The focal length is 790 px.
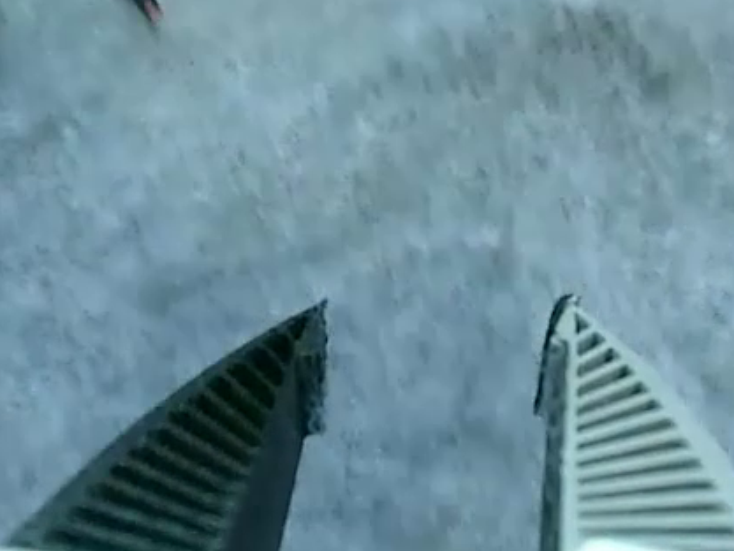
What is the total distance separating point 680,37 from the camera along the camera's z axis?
13.4cm

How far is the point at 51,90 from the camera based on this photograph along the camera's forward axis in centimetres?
16.0

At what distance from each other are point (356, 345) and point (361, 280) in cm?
1.2

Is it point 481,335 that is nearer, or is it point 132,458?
point 132,458

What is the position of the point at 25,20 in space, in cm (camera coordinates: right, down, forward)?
(-7.1, -5.3, 16.3)

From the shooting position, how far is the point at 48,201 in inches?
6.21

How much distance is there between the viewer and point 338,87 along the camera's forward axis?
146 millimetres

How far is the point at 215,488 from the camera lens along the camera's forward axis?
0.094 meters

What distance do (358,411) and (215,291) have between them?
0.113 ft

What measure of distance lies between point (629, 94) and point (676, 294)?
0.035 meters

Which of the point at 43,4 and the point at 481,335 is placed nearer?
the point at 481,335

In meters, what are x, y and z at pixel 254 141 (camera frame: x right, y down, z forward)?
(-0.021, -0.025, 0.149)

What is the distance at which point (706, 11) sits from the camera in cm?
13.4

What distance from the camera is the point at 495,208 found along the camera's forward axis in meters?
0.138

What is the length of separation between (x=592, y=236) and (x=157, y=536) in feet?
0.277

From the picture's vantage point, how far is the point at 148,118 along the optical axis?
154mm

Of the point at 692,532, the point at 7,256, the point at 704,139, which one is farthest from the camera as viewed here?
the point at 7,256

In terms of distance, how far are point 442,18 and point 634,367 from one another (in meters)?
0.072

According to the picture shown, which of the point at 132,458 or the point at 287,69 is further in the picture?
the point at 287,69

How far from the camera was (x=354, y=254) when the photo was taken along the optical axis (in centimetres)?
14.3

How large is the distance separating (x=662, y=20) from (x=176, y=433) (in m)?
0.104

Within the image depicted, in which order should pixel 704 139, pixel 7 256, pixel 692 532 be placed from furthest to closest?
pixel 7 256 → pixel 704 139 → pixel 692 532

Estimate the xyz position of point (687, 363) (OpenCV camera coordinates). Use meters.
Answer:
(0.051, 0.014, 0.130)
